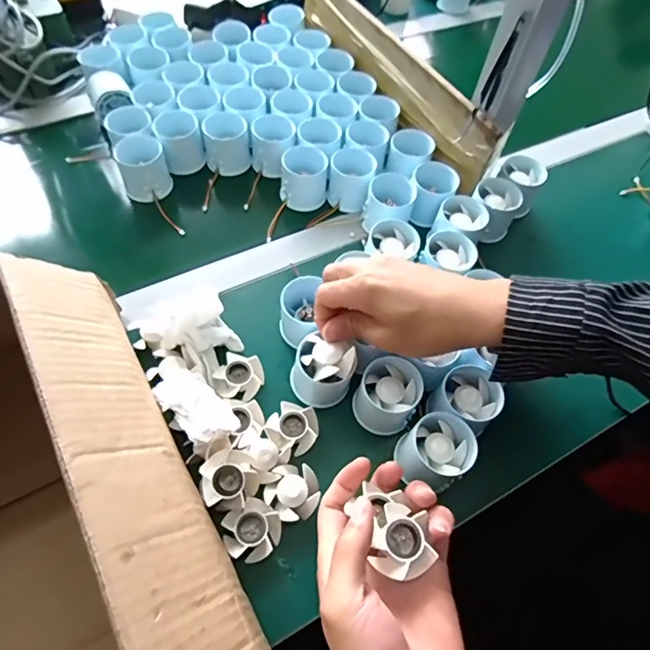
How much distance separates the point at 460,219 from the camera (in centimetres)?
52.0

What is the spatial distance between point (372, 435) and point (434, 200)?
26.9 centimetres

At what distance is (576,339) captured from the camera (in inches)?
12.33

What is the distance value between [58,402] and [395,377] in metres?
0.257

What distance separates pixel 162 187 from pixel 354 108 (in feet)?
0.846

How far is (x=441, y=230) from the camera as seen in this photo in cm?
50.3

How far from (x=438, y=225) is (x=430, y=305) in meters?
0.201

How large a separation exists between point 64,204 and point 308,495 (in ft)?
2.209

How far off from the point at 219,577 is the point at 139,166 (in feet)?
1.405

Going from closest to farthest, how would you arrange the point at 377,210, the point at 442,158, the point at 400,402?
the point at 400,402 < the point at 377,210 < the point at 442,158

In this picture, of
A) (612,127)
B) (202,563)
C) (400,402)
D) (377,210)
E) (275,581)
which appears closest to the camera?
(202,563)

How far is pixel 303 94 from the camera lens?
60.7cm

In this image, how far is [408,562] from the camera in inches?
11.39

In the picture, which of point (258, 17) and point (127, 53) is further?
point (258, 17)

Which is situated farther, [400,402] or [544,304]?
[400,402]

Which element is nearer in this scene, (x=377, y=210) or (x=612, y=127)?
(x=377, y=210)

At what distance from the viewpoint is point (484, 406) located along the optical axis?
0.402 m

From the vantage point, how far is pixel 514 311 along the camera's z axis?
0.323 m

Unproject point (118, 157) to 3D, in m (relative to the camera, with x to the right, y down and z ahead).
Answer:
(-0.231, -0.188, 0.531)

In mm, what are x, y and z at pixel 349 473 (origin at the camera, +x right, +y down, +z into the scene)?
(17, 105, 336)

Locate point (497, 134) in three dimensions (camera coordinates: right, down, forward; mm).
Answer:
(181, -200, 498)

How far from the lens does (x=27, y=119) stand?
25.02 inches

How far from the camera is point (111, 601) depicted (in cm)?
24.2
